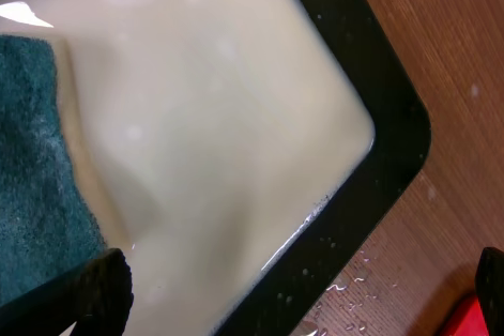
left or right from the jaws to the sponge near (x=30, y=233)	Left
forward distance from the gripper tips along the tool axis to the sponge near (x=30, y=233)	2.7 cm
